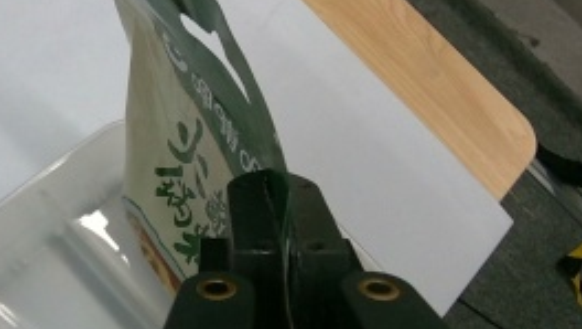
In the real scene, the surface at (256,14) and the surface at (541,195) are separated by 1066mm, point to point.
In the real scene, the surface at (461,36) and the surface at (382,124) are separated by 1044mm, point to point.
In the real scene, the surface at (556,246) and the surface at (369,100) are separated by 1011mm, point to point.
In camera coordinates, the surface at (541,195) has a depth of 1182mm.
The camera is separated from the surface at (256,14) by 312mm.
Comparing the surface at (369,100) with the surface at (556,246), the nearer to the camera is the surface at (369,100).
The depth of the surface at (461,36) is 1252mm.
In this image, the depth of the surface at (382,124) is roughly 314mm.
